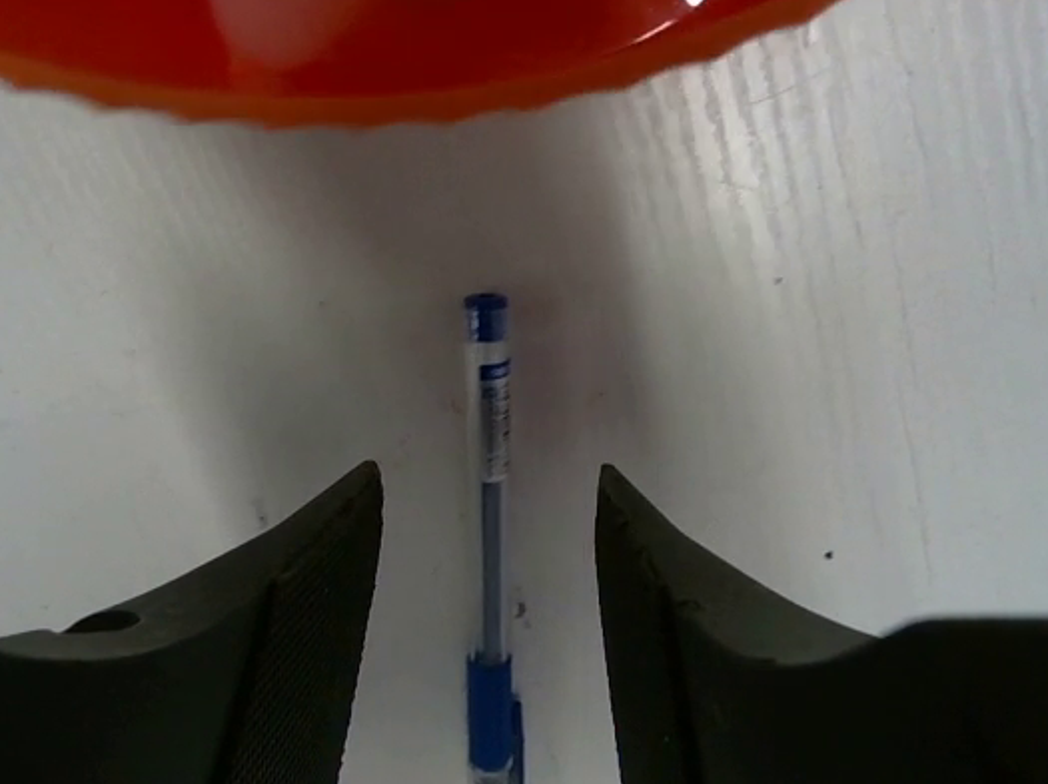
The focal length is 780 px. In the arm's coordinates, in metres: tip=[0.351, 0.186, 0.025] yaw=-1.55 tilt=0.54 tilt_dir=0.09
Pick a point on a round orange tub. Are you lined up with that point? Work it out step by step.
Round orange tub: at (619, 6)
Where the gripper would land: (492, 448)
Error right in the image ~ 0.023 m
Error up in the image ~ 0.084 m
Image right, in the arm's axes = (cos(yaw), sin(yaw)) = (cos(-1.55), sin(-1.55)) = (0.021, -1.000)
Image up, in the arm's axes = (-sin(yaw), cos(yaw)) = (1.000, 0.021)
Move = error right * image right + error up * image up = 0.023 * (0.021, -1.000) + 0.084 * (1.000, 0.021) = (0.084, -0.021) m
New position = tip + move = (0.351, 0.186) + (0.084, -0.021) = (0.435, 0.165) m
Length of the move = sqrt(0.084**2 + (-0.021)**2) = 0.087 m
Lined up (within 0.02 m)? 0.087 >= 0.02, so no
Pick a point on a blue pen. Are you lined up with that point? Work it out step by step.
Blue pen: at (494, 709)
Where the gripper would land: (492, 448)
Error right in the image ~ 0.001 m
Error up in the image ~ -0.065 m
Image right, in the arm's axes = (cos(yaw), sin(yaw)) = (cos(-1.55), sin(-1.55)) = (0.021, -1.000)
Image up, in the arm's axes = (-sin(yaw), cos(yaw)) = (1.000, 0.021)
Move = error right * image right + error up * image up = 0.001 * (0.021, -1.000) + (-0.065) * (1.000, 0.021) = (-0.065, -0.002) m
New position = tip + move = (0.351, 0.186) + (-0.065, -0.002) = (0.286, 0.184) m
Length of the move = sqrt((-0.065)**2 + (-0.002)**2) = 0.065 m
Lined up (within 0.02 m)? 0.065 >= 0.02, so no
